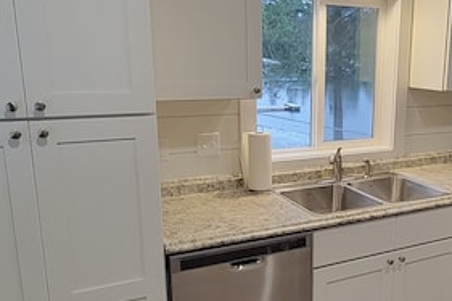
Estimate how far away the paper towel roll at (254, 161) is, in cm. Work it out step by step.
Edges: (256, 131), (257, 192)
Real size ≈ 28.8 cm
Size in pixels = sqrt((257 - 256)^2 + (192 - 131)^2) = 61 px
Focal length ≈ 450 px
Depth = focal length * real size / size in pixels = 450 * 28.8 / 61 = 212.5 cm
